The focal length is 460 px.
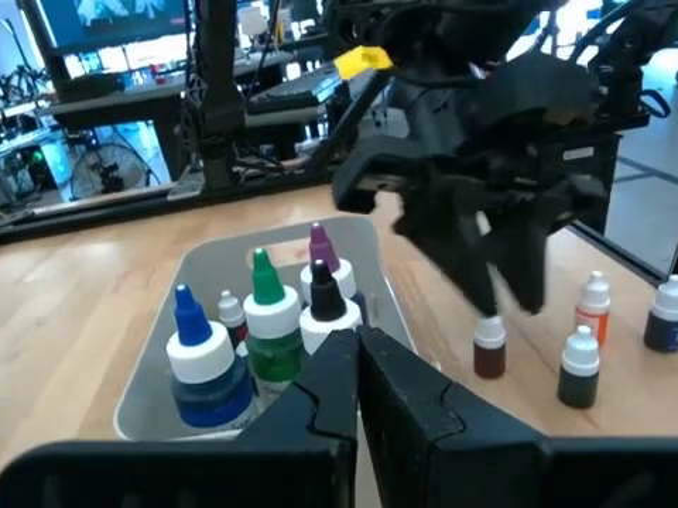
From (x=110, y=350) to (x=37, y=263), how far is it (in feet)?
0.989

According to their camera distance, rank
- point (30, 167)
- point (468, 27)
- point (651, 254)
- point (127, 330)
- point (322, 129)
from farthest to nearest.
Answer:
point (30, 167) > point (651, 254) > point (322, 129) > point (127, 330) > point (468, 27)

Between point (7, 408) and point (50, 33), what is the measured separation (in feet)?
3.415

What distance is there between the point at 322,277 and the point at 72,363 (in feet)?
0.934

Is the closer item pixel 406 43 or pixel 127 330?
pixel 406 43

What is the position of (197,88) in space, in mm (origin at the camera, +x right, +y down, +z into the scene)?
(-191, -223, 604)

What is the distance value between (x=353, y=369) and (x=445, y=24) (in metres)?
0.270

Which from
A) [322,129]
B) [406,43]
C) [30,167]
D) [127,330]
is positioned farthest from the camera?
[30,167]

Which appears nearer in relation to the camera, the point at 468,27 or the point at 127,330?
the point at 468,27

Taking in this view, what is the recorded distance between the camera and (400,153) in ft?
0.867

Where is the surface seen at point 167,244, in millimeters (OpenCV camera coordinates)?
(-220, -12, 571)

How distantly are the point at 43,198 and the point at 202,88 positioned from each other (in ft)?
15.104

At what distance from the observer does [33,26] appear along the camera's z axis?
100.7 centimetres

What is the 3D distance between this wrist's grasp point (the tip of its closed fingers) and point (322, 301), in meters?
0.090

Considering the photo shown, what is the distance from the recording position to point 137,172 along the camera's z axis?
132.32 inches

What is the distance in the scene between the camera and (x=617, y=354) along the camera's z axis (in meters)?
0.295

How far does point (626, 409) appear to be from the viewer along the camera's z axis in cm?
25.7

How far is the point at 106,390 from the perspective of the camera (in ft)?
1.080

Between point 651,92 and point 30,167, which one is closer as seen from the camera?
point 651,92

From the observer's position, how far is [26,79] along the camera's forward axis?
459.6 centimetres

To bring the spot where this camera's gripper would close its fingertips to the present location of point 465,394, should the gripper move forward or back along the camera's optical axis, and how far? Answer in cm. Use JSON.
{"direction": "back", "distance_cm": 3.8}

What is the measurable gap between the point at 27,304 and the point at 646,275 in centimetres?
59.3

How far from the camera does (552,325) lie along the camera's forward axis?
0.331 meters

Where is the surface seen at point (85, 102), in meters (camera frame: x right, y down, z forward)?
(-0.652, -0.391, 1.130)

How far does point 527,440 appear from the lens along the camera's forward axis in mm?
40

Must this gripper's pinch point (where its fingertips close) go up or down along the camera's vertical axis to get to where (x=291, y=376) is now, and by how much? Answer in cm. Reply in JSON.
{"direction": "down", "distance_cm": 3.9}

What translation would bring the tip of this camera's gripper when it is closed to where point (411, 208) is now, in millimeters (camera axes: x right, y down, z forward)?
(41, -48, 171)
